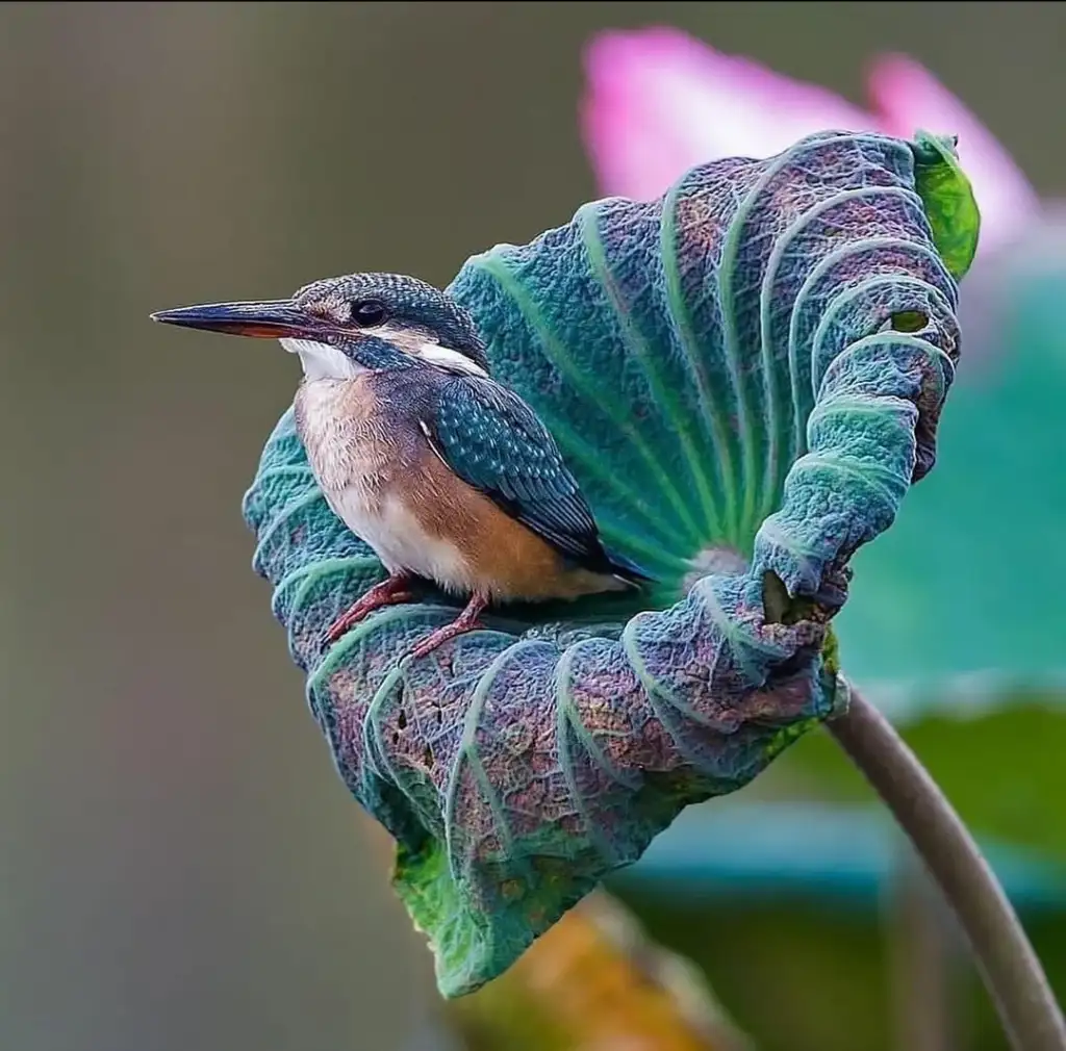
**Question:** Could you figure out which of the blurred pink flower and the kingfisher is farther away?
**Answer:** the blurred pink flower

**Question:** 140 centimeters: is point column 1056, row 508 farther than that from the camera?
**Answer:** no

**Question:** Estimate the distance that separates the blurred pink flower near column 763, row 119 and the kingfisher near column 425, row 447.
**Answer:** about 24.7 centimeters

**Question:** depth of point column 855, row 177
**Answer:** about 50.7 centimeters

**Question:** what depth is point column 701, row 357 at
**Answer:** about 54.4 centimeters

